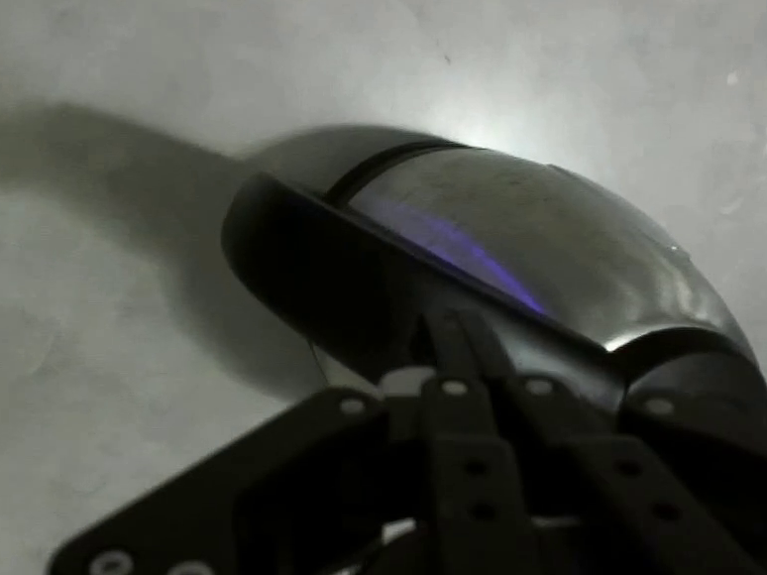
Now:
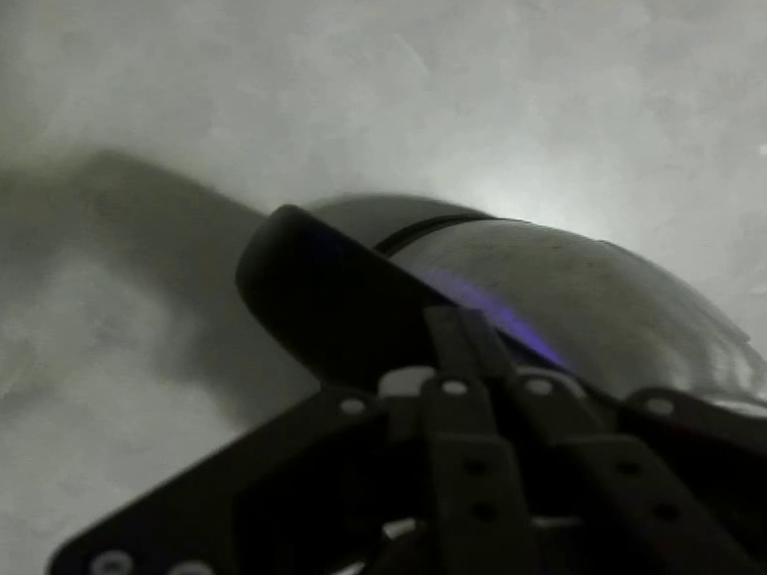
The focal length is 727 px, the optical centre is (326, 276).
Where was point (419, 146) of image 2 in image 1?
[411, 98]
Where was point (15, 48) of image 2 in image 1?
[5, 29]
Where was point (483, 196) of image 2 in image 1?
[473, 143]
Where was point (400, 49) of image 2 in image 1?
[388, 3]
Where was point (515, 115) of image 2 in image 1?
[501, 62]
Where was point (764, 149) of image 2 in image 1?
[732, 77]
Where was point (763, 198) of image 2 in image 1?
[730, 124]
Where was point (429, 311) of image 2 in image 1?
on the gripper
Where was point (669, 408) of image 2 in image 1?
on the gripper
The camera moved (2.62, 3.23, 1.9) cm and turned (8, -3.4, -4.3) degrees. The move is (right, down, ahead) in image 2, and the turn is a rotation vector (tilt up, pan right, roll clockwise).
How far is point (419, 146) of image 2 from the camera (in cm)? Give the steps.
In image 1: (411, 98)
Lens distortion: small
Without the rotation = (411, 98) rotated by (-8, 3.4, 4.3) degrees = (462, 210)
Parallax in y = 210 − 146 = 64 px
Pixels from centre = 210 − 276 = -66 px
Depth = (focal length × move down − pixels from centre × move ahead) ÷ parallax = (727 × 3.23 − (-66) × 1.9) ÷ 64 = (2348.21 − (-125.4)) ÷ 64 = 2473.61 ÷ 64 = 38.7 cm
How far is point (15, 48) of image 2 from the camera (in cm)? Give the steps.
In image 1: (5, 29)
Lens distortion: small
Without the rotation = (5, 29) rotated by (-8, 3.4, 4.3) degrees = (81, 122)
Parallax in y = 122 − 48 = 74 px
Pixels from centre = 122 − 276 = -154 px
Depth = (focal length × move down − pixels from centre × move ahead) ÷ parallax = (727 × 3.23 − (-154) × 1.9) ÷ 74 = (2348.21 − (-292.6)) ÷ 74 = 2640.81 ÷ 74 = 35.7 cm
